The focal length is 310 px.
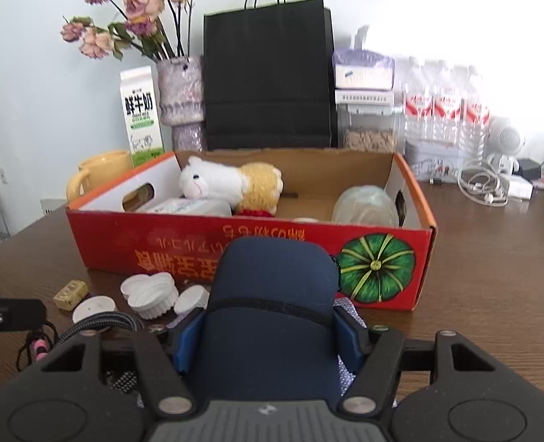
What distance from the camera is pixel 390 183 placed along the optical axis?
0.381 metres

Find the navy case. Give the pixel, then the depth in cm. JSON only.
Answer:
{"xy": [271, 306], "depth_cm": 11.9}

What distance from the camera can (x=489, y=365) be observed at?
61 mm

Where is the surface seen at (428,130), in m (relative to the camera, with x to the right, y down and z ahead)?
(0.304, -0.179, 0.540)

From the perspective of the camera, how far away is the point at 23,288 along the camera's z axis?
10.48 inches

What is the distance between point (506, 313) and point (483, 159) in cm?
46.5

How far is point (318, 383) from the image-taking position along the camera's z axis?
0.100m

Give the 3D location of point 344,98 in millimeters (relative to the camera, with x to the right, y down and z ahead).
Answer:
(118, -201, 477)

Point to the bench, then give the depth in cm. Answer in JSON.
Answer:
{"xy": [500, 293], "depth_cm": 22.3}

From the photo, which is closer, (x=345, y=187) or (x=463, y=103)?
(x=345, y=187)

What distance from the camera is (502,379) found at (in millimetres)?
52

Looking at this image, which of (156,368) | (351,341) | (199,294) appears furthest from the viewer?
(199,294)

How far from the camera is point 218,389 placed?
0.095 m

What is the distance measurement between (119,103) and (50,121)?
1.293ft

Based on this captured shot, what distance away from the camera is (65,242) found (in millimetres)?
364

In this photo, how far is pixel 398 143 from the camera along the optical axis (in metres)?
0.540

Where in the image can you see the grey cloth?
(344, 374)

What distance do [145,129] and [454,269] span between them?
0.615 meters

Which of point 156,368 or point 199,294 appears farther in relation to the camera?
point 199,294

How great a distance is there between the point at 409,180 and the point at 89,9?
1.021 m
